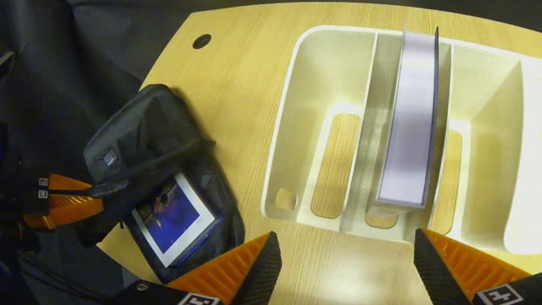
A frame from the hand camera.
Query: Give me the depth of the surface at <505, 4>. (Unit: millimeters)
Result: 262 mm.
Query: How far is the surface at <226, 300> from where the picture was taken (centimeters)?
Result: 8.6 cm.
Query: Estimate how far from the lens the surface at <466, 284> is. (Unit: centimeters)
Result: 6.8 cm.
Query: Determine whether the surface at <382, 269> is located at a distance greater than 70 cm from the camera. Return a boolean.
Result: False
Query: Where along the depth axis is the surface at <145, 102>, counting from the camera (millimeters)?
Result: 486 mm.
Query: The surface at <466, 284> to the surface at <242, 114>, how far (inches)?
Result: 17.8 in.
